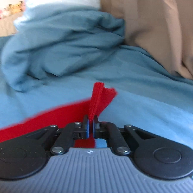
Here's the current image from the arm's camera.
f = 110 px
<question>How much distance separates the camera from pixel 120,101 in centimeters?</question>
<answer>19cm.</answer>
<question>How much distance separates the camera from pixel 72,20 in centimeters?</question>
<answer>26cm.</answer>
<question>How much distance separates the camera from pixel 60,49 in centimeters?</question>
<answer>25cm.</answer>
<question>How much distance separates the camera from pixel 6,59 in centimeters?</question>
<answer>20cm.</answer>
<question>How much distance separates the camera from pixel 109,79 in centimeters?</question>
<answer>25cm.</answer>
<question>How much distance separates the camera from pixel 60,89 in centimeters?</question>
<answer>24cm.</answer>
